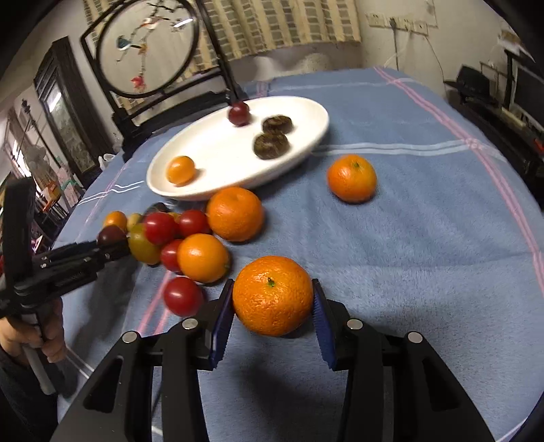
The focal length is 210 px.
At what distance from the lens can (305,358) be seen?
107 mm

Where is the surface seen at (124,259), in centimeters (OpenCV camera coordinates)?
(-17.8, 3.4, 20.3)

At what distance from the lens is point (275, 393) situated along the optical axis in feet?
0.32

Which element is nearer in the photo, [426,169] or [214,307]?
[214,307]

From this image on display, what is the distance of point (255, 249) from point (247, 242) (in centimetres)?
1.0

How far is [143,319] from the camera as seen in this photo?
14.7 centimetres

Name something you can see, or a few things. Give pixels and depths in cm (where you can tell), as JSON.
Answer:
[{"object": "round painted screen", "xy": [150, 51]}, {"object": "orange mandarin", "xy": [272, 296], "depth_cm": 9.6}]

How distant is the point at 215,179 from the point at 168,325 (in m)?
0.17

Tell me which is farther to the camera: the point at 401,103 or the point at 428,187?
the point at 401,103

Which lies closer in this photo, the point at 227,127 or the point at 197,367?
the point at 197,367

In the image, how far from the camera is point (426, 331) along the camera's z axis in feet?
0.30

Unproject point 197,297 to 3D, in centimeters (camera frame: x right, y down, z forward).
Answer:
(-5.2, 4.5, 13.1)

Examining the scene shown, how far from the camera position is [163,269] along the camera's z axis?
0.18m

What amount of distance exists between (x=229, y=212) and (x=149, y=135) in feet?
1.85

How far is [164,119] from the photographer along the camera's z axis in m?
0.44

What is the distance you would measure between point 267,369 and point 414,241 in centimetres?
13.5

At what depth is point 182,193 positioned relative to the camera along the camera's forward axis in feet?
0.60

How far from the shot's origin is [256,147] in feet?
0.74
